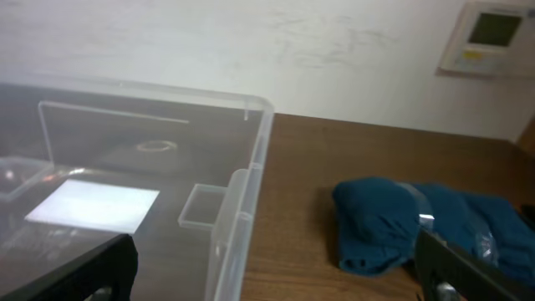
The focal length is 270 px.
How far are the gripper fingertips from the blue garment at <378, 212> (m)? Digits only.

0.199

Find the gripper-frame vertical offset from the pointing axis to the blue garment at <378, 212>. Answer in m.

down 0.092

